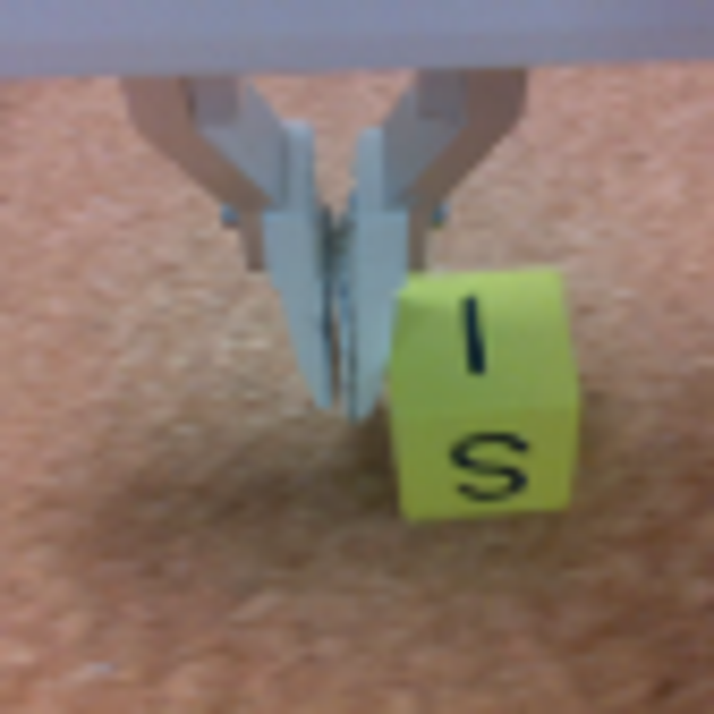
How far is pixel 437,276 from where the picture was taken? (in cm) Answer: I'd estimate 18.0 cm.
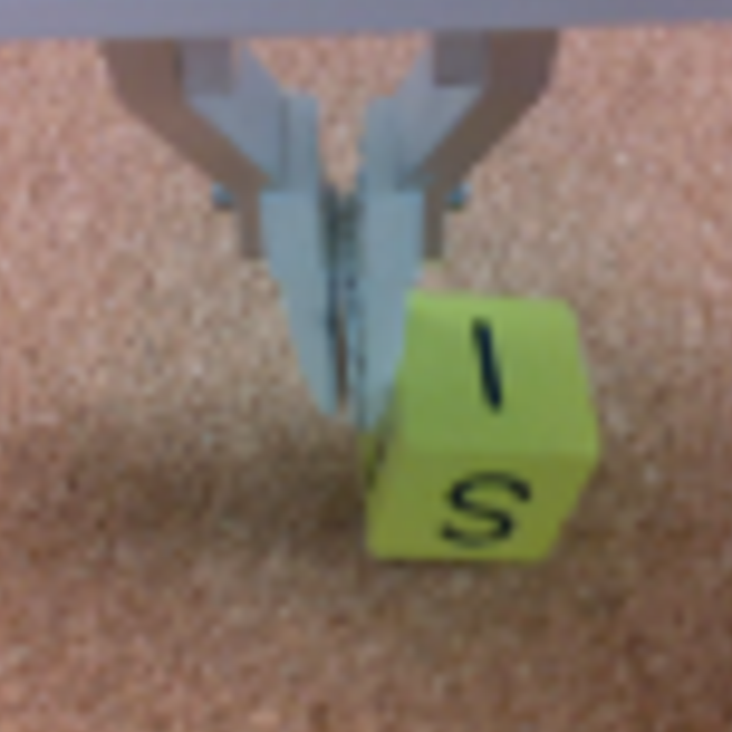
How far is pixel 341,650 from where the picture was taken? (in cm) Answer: I'd estimate 18.2 cm.
